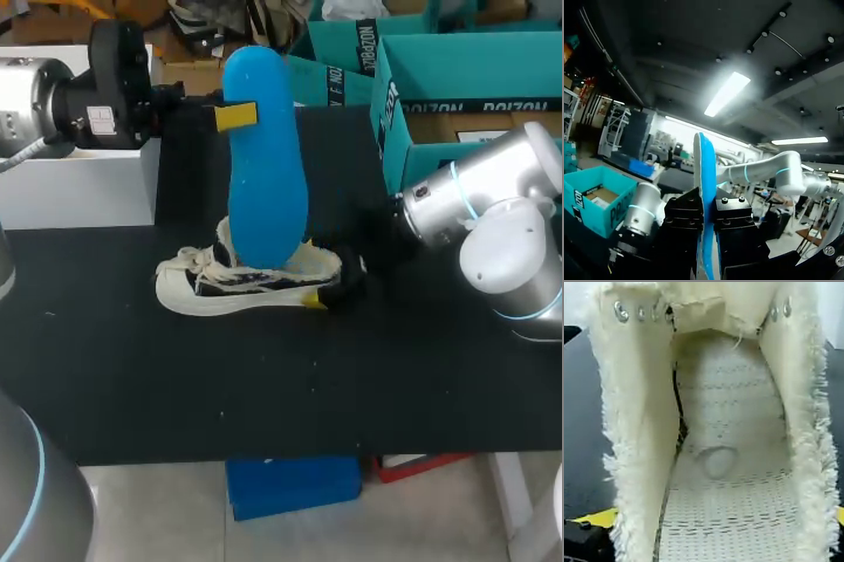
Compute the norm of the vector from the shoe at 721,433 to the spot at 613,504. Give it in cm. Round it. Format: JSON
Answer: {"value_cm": 7}
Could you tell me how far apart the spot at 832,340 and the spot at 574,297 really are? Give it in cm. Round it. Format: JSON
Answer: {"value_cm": 164}
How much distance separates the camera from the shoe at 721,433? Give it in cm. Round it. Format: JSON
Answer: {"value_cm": 15}
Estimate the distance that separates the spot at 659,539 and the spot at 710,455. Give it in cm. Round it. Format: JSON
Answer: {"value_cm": 5}
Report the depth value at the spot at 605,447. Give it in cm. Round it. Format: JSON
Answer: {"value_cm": 16}
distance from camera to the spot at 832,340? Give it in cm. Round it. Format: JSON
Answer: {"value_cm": 28}
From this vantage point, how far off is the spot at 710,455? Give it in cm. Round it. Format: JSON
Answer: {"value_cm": 14}
